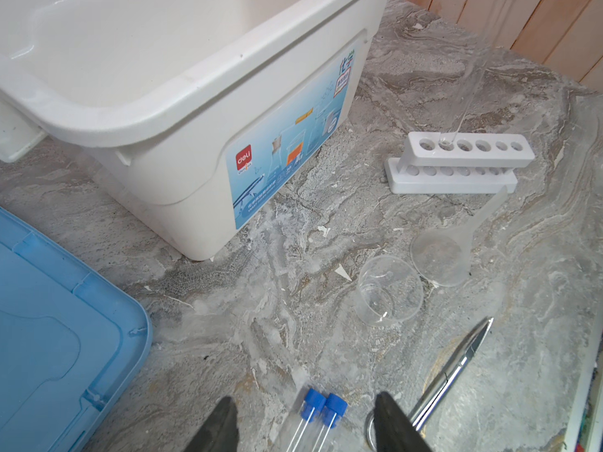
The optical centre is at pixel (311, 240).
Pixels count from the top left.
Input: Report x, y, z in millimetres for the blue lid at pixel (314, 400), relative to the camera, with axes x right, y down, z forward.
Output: 7, 108, 214
